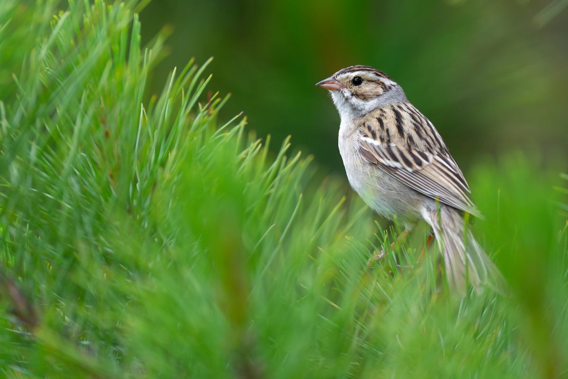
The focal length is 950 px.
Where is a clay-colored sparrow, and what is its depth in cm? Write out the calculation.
Location: (406, 168)
Edges: (338, 71), (492, 285)
Span in the image = √((492 − 338)² + (285 − 71)²) = 264 px
True span ≈ 10.8 cm
Distance = focal length × true span ÷ span in the image = 950 × 10.8 ÷ 264 = 38.9 cm
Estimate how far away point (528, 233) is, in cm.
20.0
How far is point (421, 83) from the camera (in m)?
0.373
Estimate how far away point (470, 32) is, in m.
0.364
